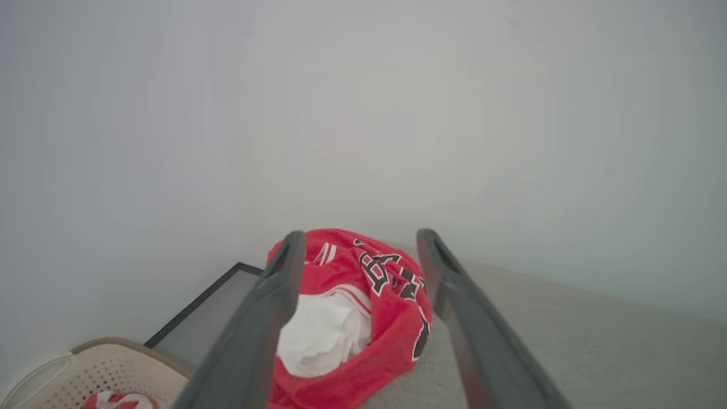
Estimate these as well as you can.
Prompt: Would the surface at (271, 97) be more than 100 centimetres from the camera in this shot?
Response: no

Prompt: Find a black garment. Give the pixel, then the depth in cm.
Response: not visible

